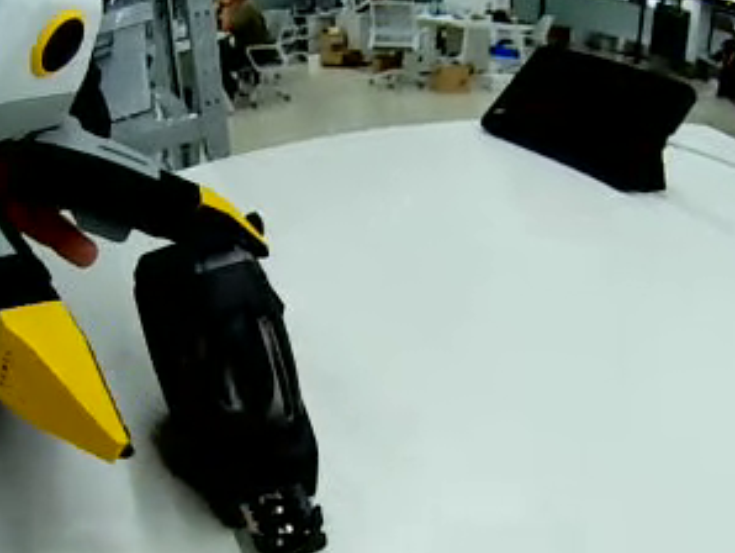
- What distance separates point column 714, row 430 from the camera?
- Approximately 7.9 inches
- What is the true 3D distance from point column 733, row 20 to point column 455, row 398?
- Approximately 233.8 inches
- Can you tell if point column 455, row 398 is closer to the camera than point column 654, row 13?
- Yes
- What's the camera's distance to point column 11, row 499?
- Approximately 6.8 inches
